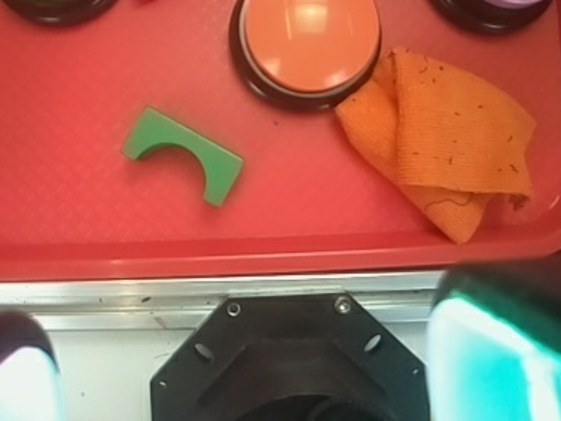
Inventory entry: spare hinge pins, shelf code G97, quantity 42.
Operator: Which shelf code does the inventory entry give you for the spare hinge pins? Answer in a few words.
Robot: Shelf code G97
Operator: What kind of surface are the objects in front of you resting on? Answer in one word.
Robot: Tray
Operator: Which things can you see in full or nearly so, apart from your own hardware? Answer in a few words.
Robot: Green arch block, orange button, orange cloth
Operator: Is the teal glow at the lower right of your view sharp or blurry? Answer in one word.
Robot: Blurry
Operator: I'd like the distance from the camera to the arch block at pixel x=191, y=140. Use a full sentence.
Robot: Seen from the camera, the arch block at pixel x=191, y=140 lies at a depth of 0.254 m.
